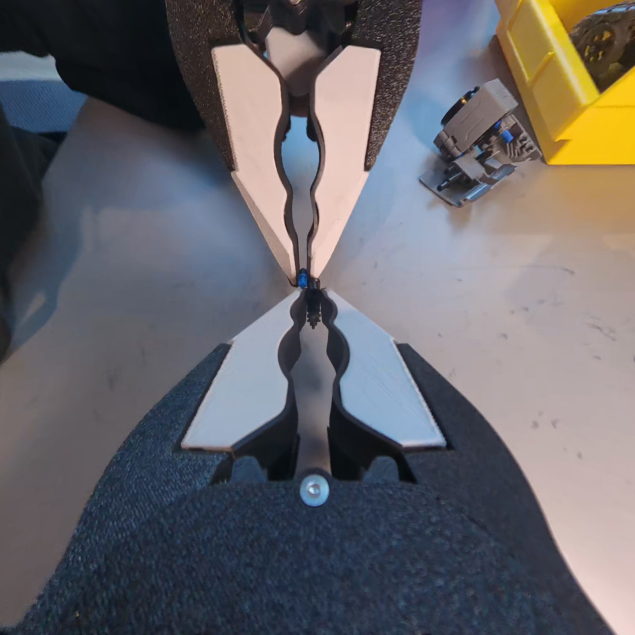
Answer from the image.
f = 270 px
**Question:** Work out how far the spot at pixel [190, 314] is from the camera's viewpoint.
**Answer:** 18 centimeters

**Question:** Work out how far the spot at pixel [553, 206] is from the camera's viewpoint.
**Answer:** 21 centimeters

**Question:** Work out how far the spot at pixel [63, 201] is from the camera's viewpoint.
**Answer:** 20 centimeters

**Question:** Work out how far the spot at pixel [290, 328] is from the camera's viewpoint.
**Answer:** 10 centimeters

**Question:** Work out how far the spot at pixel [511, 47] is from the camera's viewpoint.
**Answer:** 23 centimeters

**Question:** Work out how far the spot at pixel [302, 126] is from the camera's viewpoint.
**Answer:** 24 centimeters

